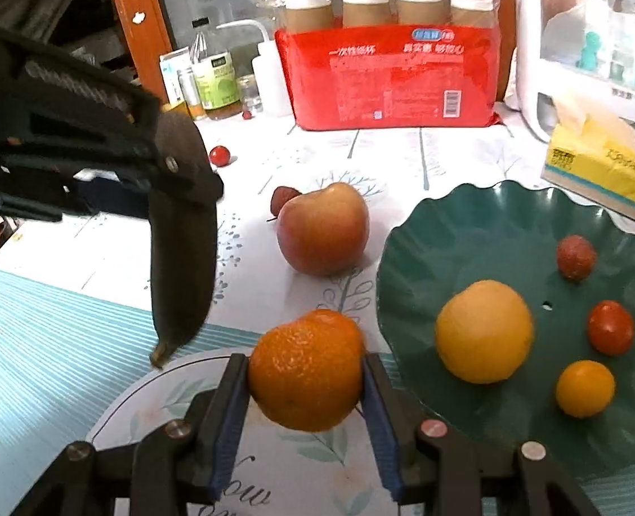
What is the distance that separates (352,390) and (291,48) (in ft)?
1.30

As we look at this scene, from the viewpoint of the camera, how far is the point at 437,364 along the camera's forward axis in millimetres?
171

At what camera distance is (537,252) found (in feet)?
0.76

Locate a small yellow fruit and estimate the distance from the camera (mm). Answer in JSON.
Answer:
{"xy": [585, 388], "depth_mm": 127}

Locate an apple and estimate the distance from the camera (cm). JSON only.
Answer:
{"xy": [324, 229], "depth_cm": 21.8}

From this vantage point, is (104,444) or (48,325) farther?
(48,325)

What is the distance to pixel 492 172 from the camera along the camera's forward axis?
0.33m

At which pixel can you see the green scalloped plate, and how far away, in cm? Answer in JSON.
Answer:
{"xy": [500, 217], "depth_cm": 25.7}

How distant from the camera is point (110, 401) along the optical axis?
0.19 metres

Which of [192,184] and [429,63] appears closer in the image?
[192,184]

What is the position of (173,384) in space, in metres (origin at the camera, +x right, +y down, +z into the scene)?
(-0.094, 0.082, 0.200)

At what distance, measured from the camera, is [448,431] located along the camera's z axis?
0.07 m

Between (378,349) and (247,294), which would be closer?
(378,349)

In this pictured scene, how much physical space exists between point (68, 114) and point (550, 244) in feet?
1.00

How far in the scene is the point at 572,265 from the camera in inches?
7.53

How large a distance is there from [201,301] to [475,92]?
42.1 cm

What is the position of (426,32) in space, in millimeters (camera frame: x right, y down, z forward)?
(131, -267, 330)

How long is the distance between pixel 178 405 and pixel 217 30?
582mm

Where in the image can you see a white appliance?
[596,48]

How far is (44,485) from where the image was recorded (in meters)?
0.05

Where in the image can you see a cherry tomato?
(611, 328)

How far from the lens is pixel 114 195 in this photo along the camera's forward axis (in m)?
0.15

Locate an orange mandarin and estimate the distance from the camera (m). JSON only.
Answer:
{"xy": [307, 370], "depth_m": 0.103}
